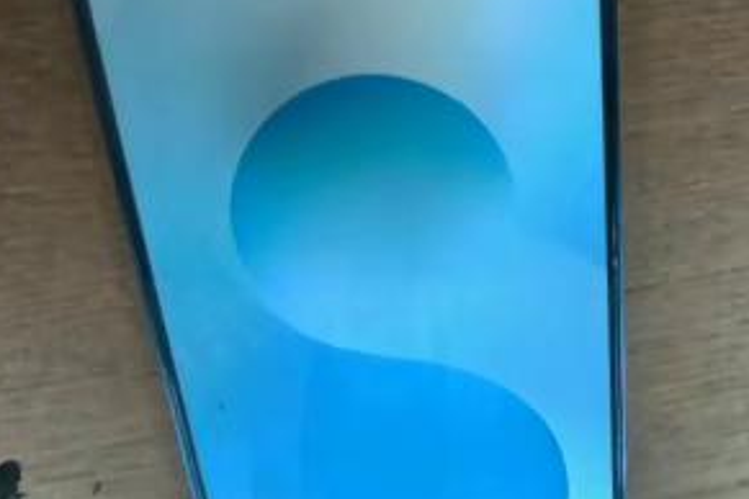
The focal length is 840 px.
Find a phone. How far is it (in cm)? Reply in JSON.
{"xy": [351, 19], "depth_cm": 11.6}
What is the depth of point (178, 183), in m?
0.124
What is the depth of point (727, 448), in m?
0.159
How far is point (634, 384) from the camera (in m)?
0.153
